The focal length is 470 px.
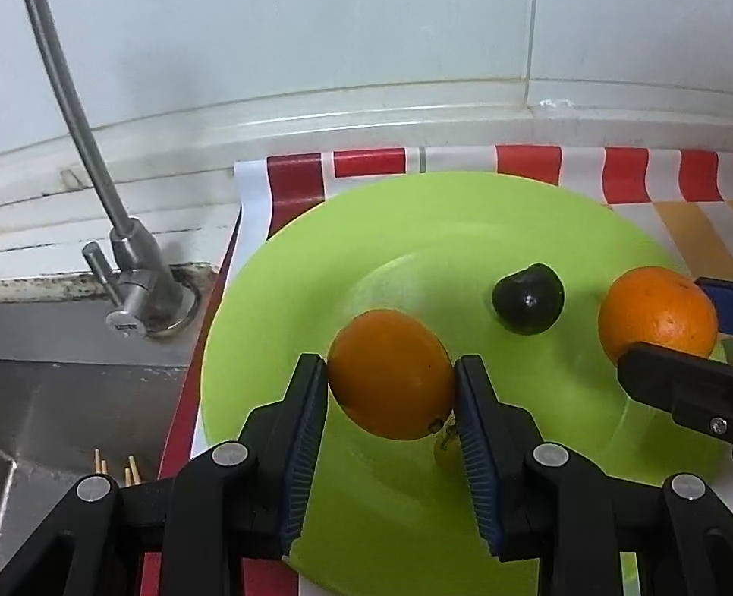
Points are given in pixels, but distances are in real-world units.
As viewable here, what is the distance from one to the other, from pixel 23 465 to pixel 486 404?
24.3 cm

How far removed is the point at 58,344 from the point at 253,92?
7.61 inches

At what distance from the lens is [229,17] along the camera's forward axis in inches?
8.30

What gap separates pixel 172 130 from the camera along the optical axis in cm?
25.8

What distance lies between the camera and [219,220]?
0.274 metres

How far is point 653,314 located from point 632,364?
0.051 ft

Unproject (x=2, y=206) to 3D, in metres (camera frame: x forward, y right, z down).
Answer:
(0.279, -0.288, -0.062)

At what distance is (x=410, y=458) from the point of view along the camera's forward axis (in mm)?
161

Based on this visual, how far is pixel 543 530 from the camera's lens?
0.216ft

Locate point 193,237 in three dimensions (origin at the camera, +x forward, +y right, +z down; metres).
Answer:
(0.268, -0.105, -0.035)

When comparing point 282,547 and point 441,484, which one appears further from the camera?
point 441,484

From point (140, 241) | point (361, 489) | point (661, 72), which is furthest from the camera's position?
point (661, 72)

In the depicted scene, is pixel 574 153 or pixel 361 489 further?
pixel 574 153

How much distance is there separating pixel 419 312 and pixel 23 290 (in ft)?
0.887

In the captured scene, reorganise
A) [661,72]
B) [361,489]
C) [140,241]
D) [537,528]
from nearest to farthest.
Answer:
1. [537,528]
2. [361,489]
3. [140,241]
4. [661,72]

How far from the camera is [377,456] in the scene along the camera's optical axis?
162mm

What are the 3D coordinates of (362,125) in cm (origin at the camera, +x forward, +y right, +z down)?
(25.2, -0.3, -9.7)

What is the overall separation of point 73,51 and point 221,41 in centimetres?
10.0

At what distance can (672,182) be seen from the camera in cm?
25.6

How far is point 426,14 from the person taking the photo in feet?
0.703

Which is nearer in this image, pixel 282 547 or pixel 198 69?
pixel 282 547

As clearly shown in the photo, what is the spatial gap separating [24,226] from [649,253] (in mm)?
415

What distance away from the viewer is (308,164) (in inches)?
10.21
